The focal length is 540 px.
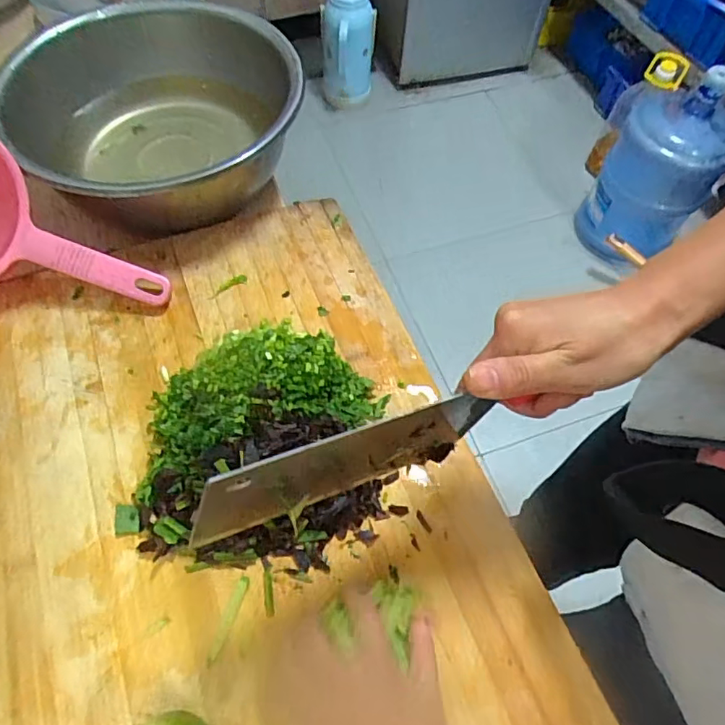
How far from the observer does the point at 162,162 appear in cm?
56.6

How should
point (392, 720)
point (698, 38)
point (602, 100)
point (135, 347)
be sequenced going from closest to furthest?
point (392, 720) < point (135, 347) < point (698, 38) < point (602, 100)

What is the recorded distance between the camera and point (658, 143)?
4.149ft

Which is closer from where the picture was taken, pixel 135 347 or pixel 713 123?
pixel 135 347

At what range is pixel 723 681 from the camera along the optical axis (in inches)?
11.15

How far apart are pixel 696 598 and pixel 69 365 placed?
46.3 centimetres

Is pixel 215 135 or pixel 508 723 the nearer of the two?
pixel 508 723

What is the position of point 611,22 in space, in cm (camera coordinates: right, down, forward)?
(83.3, -113.7, 180.8)

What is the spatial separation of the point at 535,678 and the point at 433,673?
6.9 centimetres

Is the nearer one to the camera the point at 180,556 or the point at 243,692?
the point at 243,692

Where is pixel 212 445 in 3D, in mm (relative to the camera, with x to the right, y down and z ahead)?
(-105, 58, 377)

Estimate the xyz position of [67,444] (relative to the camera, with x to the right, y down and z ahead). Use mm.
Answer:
(-227, 63, 413)

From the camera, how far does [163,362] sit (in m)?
0.448

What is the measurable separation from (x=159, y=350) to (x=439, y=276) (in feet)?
3.649

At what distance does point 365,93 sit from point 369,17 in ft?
0.672

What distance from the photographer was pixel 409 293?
1.468 metres

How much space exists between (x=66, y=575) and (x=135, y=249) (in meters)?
0.289

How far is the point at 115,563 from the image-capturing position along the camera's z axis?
0.373 metres

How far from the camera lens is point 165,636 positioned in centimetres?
35.4

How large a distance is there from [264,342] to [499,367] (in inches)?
9.16

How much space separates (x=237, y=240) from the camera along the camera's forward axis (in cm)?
51.2

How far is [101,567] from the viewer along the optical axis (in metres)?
0.371

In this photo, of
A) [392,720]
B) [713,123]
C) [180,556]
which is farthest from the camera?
[713,123]
